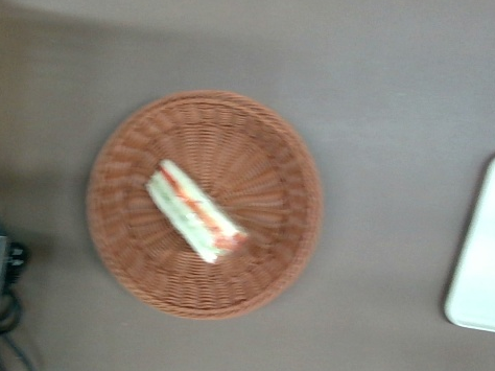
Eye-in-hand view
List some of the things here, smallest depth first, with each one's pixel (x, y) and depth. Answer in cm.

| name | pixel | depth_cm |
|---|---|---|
| wrapped snack | [206, 228] | 50.0 |
| round wicker basket | [242, 154] | 54.1 |

